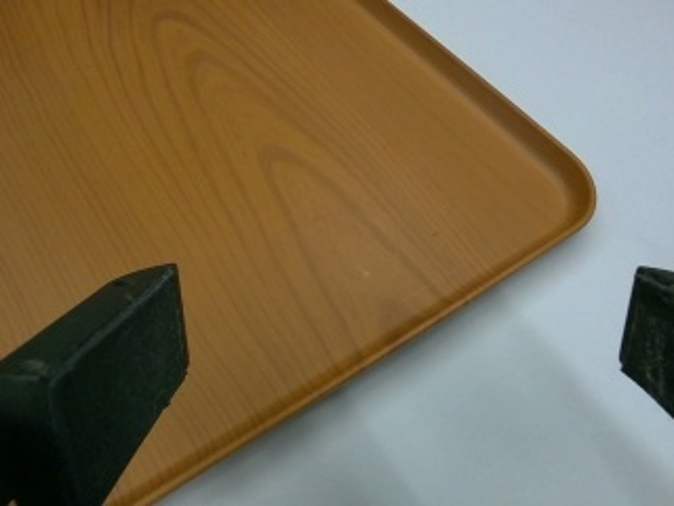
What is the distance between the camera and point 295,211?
0.203 m
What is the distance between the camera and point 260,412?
0.156 m
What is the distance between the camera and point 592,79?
0.273 m
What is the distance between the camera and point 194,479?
0.147 m
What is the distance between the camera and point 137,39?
0.269 m
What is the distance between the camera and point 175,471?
0.146 m
